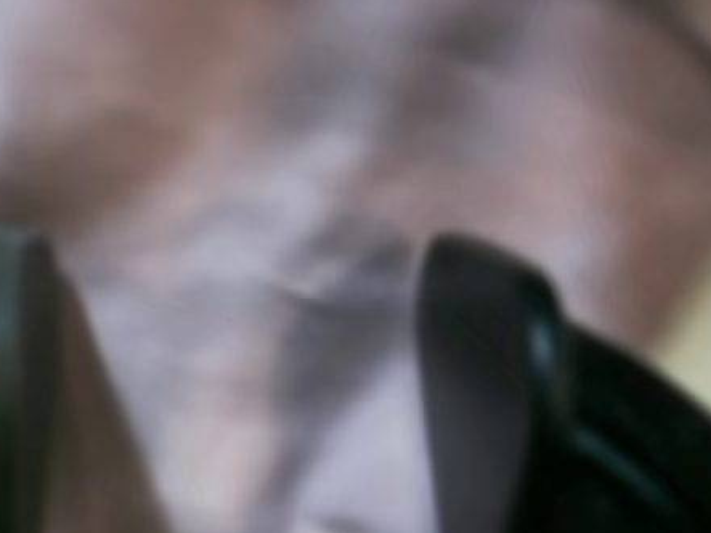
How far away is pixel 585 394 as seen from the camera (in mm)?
83

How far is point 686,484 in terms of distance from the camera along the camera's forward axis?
0.072m

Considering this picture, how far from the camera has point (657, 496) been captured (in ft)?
0.239

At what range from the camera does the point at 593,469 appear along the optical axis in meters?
0.078
